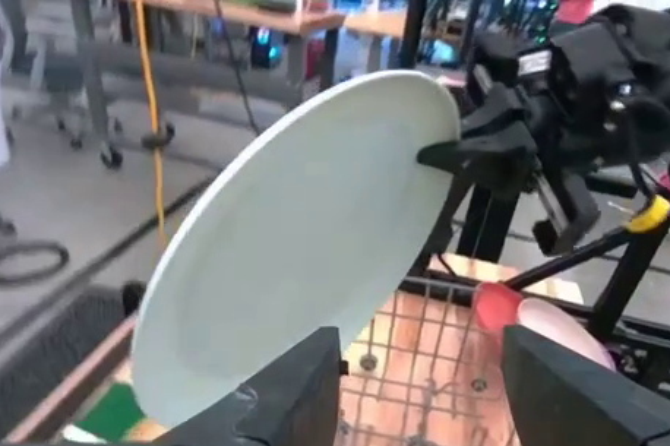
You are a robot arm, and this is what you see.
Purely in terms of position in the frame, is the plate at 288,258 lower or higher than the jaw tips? Higher.
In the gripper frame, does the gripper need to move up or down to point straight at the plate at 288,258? Down.
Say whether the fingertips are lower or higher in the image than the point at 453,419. Higher.
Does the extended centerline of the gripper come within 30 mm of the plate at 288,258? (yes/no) No.
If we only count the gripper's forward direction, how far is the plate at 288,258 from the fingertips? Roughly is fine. 166 mm.
